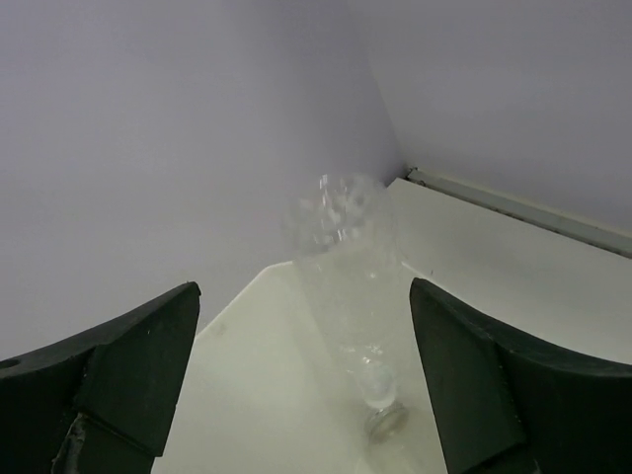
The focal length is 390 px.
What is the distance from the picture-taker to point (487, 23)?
411 mm

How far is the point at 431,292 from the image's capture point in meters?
0.128

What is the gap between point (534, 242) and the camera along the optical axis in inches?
20.95

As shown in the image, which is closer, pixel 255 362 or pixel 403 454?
pixel 255 362

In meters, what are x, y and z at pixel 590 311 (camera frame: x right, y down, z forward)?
(0.316, 0.083, 0.448)

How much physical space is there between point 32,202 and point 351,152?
0.440 metres

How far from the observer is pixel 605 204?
18.75 inches

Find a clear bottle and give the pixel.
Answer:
[351, 286]

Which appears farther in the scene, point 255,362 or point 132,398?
point 255,362

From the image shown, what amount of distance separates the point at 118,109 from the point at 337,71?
0.990 ft

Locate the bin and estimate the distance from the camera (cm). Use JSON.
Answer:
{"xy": [247, 385], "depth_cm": 29.9}

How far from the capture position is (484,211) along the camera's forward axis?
60.2 cm

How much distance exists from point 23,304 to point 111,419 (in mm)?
458

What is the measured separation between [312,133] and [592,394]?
1.848ft

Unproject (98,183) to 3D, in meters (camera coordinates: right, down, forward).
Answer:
(-0.248, -0.064, 0.436)

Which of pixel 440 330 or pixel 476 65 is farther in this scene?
pixel 476 65

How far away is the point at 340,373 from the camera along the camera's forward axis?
368 millimetres

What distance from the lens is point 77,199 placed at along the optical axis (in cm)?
43.1

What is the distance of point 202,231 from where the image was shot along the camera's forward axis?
1.774ft
